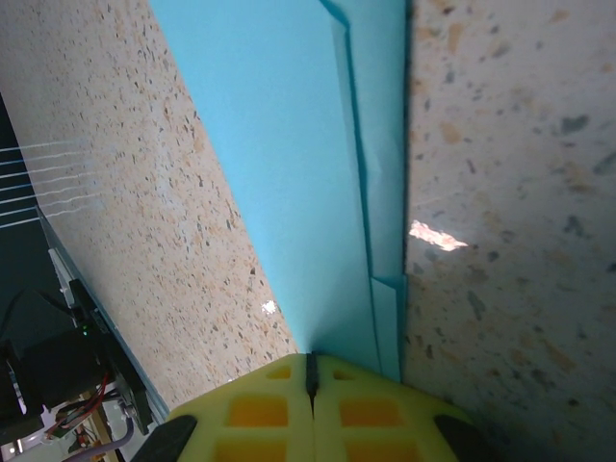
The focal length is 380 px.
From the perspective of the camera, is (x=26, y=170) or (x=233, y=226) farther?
(x=26, y=170)

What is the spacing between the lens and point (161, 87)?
0.115m

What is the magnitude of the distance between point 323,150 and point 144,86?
0.087m

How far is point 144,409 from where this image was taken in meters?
0.330

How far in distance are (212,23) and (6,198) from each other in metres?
0.630

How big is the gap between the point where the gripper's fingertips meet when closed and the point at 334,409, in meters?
0.029

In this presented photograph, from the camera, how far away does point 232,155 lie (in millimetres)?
94

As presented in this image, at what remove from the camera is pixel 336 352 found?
87 mm

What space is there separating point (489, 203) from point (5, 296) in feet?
2.508

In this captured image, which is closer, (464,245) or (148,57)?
(464,245)

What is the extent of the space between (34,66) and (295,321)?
283 mm

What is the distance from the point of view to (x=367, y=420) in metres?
0.067

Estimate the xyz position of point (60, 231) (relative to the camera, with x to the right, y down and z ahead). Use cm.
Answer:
(-29.1, -0.4, 43.6)

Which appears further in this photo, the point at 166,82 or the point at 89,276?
the point at 89,276

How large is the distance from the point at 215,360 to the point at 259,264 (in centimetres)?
7.3

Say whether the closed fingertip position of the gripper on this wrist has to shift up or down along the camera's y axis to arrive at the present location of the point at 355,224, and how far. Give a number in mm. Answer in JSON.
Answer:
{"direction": "up", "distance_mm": 36}

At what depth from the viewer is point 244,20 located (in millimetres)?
73

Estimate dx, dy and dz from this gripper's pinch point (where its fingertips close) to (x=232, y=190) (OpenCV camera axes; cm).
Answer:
(-2.2, -4.6, 0.6)

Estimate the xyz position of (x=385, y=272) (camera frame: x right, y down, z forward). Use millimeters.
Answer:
(14, 7, 68)

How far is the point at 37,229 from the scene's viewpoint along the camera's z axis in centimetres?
59.0

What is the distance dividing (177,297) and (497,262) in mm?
146

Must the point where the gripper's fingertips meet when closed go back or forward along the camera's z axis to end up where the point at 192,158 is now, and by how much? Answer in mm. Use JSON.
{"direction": "forward", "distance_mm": 21}

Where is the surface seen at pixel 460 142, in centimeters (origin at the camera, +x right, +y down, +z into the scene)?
(2.0, -1.2, 5.1)

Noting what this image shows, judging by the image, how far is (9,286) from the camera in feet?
1.968

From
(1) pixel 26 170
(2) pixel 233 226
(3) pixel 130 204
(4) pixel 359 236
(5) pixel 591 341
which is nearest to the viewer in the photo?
(5) pixel 591 341

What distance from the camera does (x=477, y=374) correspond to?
0.197 feet

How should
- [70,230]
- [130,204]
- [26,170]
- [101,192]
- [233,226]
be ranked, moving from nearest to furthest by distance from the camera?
[233,226] → [130,204] → [101,192] → [70,230] → [26,170]
